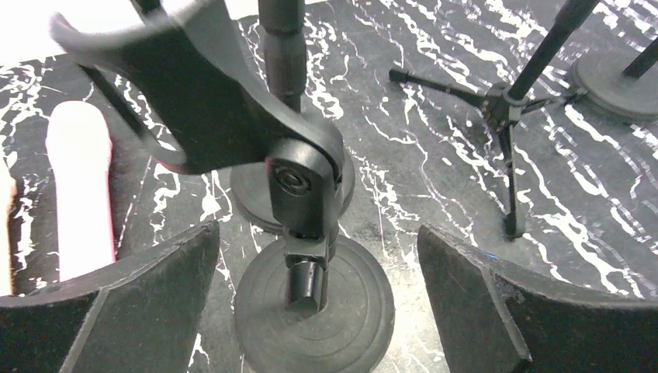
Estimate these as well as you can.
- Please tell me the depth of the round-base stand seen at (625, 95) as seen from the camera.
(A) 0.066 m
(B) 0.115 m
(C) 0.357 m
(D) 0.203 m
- (C)
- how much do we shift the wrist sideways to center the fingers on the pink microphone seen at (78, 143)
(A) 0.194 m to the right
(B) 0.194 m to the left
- (B)
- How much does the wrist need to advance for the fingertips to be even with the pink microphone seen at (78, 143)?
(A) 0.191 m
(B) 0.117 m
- (B)
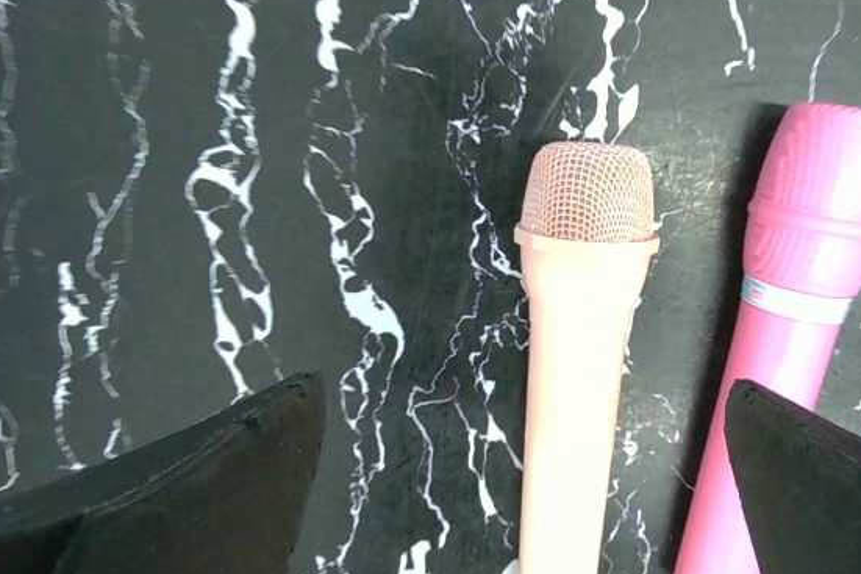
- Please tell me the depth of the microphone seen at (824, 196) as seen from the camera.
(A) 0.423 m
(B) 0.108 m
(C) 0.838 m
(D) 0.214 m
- (D)
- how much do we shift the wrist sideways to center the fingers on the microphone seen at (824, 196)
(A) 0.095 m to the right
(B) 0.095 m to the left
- (A)
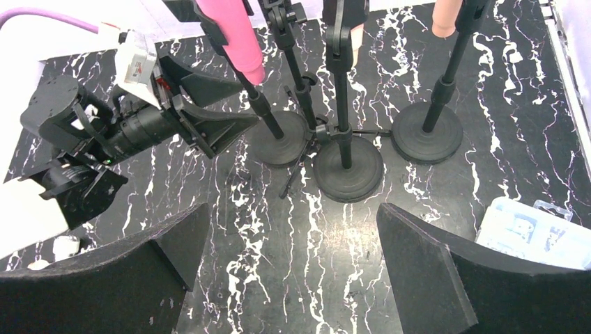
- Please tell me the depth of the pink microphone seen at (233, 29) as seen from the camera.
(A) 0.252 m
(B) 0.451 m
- (A)
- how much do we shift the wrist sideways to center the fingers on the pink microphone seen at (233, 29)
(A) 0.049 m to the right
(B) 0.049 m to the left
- (B)
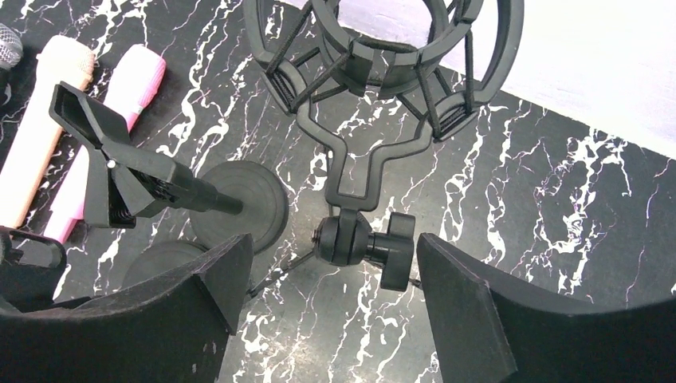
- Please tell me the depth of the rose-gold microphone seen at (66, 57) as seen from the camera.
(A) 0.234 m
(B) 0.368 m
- (B)
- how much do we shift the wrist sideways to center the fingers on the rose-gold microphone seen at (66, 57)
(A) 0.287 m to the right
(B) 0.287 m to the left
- (B)
